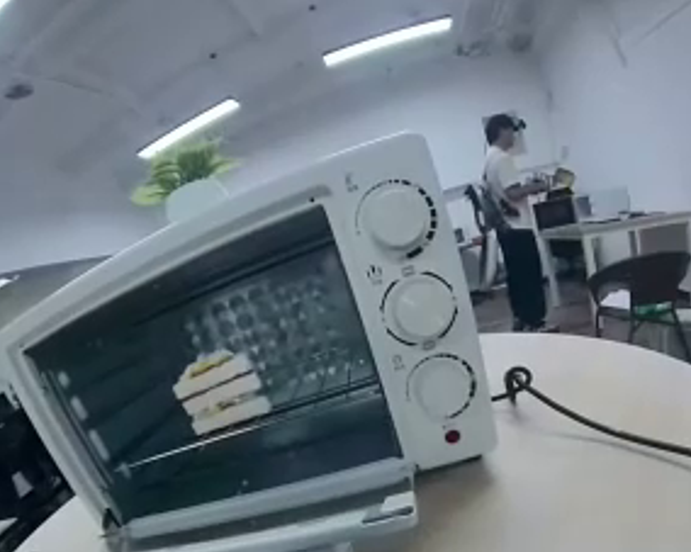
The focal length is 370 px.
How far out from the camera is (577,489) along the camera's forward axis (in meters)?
0.21

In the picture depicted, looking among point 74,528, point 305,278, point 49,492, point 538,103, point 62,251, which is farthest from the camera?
point 538,103

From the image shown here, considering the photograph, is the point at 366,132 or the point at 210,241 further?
the point at 366,132

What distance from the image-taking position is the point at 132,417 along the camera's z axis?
0.34 metres

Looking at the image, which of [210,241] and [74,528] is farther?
[74,528]

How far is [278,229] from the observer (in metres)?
0.28

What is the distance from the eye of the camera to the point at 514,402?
14.57 inches

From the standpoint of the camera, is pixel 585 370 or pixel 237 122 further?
pixel 237 122

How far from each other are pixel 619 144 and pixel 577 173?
91.5cm

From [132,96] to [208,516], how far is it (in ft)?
14.31

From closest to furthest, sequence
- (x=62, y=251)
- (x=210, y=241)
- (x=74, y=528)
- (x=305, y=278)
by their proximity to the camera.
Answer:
(x=210, y=241) → (x=305, y=278) → (x=74, y=528) → (x=62, y=251)

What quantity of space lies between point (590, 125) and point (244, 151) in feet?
12.46

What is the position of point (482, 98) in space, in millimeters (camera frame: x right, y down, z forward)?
(1575, -2162, 4370)

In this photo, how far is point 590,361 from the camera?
1.386 ft

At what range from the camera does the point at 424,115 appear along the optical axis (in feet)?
14.62

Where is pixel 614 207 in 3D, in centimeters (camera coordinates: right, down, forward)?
(205.2, -65.6, 264.8)

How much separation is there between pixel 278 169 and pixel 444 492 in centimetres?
471.6

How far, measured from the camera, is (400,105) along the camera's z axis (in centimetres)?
445.7

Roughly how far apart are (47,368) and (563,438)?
1.650ft

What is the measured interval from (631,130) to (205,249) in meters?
3.89

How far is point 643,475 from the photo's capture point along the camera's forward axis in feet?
0.66

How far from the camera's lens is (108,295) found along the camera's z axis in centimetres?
27.5

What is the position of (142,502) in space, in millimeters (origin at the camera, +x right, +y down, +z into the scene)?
(-226, 229, 313)
